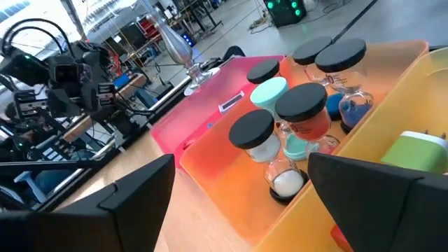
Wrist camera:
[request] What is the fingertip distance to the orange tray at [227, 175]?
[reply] The gap is 9.3 in.
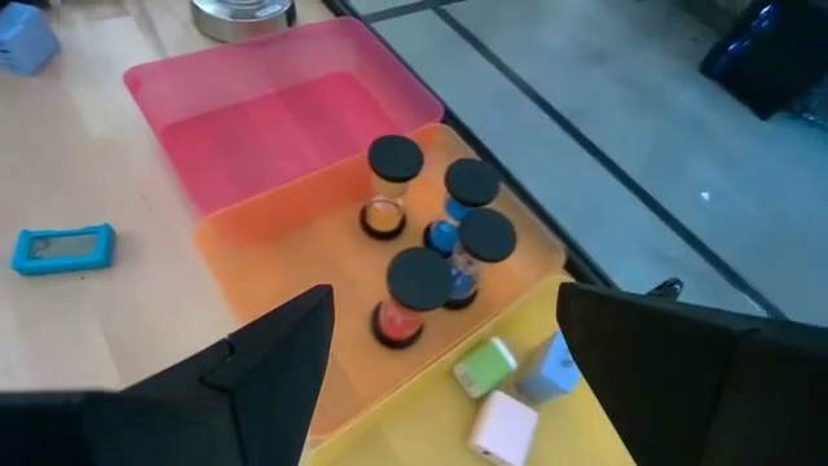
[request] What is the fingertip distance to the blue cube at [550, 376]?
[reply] The gap is 9.5 in.
